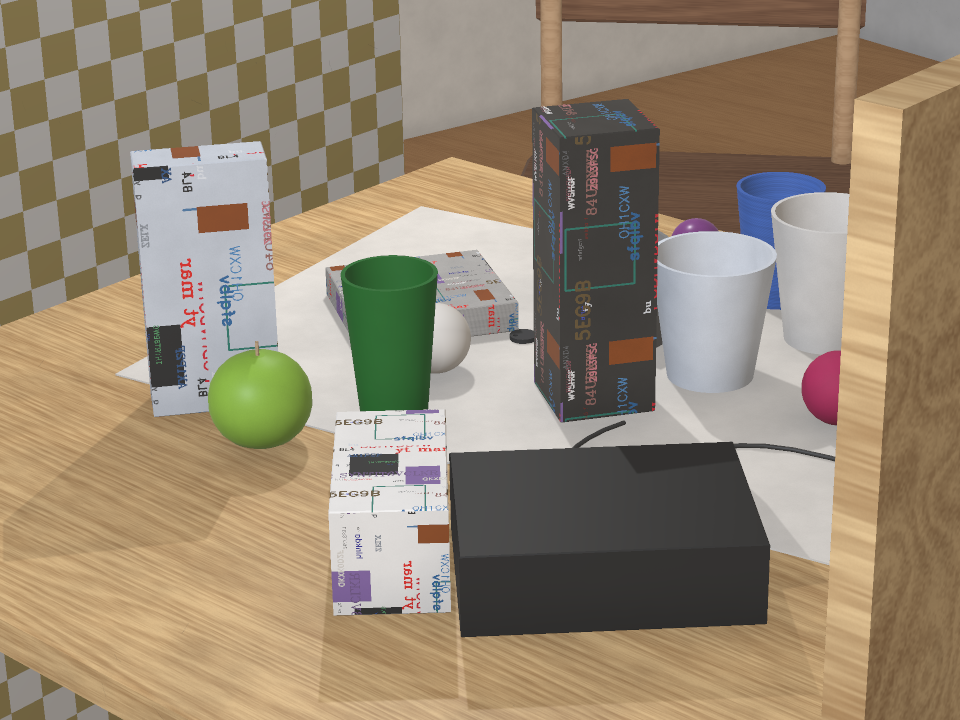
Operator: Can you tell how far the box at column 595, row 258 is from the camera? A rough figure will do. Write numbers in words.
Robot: One hundred fifty-two centimetres
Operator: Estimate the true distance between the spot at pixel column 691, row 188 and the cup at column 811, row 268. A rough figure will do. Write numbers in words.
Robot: One hundred eighteen centimetres
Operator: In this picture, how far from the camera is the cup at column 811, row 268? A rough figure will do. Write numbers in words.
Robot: One hundred sixty-three centimetres
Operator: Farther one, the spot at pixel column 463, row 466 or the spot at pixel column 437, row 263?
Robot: The spot at pixel column 437, row 263
